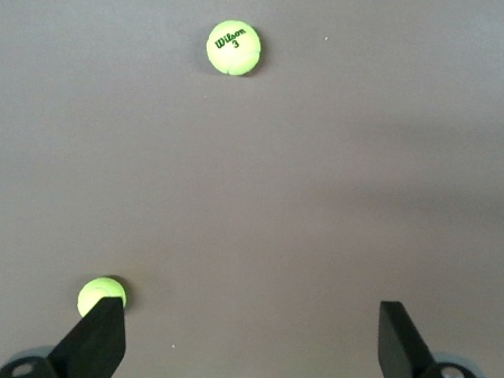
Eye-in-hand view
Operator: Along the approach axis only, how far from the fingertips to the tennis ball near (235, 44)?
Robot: 39.0 cm from the fingertips.
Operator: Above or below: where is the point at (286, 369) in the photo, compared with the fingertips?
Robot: The point at (286, 369) appears below the fingertips in the photo.
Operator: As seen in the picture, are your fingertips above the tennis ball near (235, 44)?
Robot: No.
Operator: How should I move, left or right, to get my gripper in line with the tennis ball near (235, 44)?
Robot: I'm going with left.
